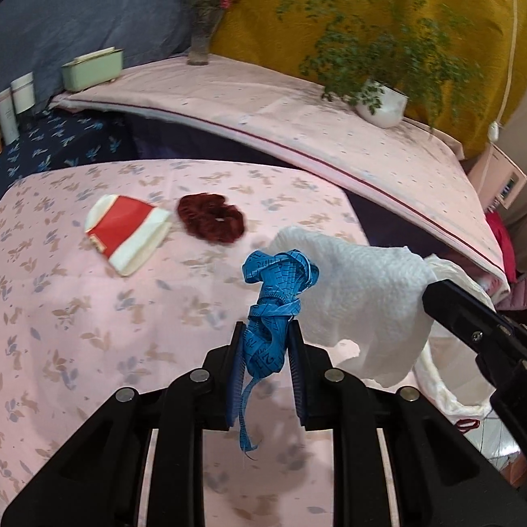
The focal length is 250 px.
[request] distance camera the crumpled blue measuring tape at (276, 284)
Roughly is fine.
[reply] 5 inches
[request] Looking at this photo, is the pink flowered table at (63, 324) or the dark red scrunchie at (211, 217) farther from where the picture was taken?
[reply] the dark red scrunchie
[request] How long is the dark red scrunchie at (211, 217) please? Roughly is fine.
[reply] 4 inches
